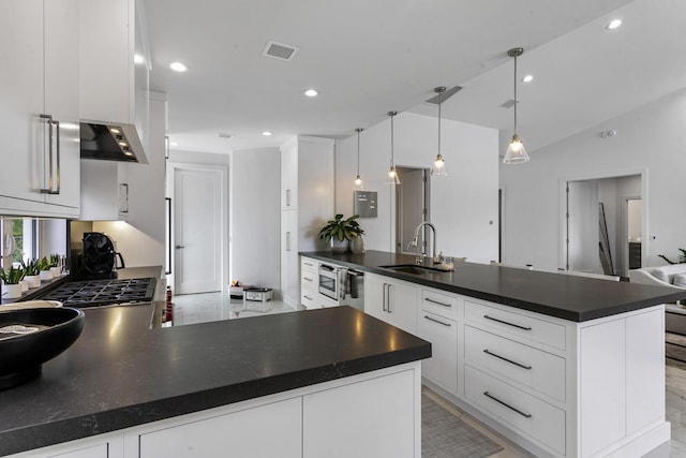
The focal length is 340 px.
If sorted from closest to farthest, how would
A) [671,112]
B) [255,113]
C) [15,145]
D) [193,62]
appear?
[15,145] < [193,62] < [255,113] < [671,112]

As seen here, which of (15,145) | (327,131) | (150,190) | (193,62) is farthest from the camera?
(327,131)

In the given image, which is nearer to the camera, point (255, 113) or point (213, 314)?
point (255, 113)

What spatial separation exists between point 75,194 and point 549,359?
7.21 ft

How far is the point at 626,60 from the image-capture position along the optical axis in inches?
178

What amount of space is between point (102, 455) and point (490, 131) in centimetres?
675

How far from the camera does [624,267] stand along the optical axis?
829 cm

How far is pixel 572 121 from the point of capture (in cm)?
637

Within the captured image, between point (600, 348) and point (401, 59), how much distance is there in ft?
7.38

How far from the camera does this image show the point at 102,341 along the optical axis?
1162 mm

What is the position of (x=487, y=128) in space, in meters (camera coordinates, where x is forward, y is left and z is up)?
(6.17, -2.64, 1.84)

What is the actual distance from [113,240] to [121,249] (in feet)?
0.59

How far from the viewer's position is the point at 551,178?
743 centimetres

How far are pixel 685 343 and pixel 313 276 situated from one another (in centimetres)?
404

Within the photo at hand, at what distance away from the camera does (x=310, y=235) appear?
4.94 metres

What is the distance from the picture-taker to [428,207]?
18.7 ft

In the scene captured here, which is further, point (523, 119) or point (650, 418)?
point (523, 119)

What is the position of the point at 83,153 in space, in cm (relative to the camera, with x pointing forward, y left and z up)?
(186, 143, 41)

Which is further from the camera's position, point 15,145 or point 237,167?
point 237,167

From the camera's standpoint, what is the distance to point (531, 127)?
622 centimetres

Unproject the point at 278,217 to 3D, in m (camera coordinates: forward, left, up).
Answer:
(5.78, 1.11, 0.20)

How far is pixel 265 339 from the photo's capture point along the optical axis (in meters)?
1.18

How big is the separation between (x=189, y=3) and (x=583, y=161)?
25.2 ft
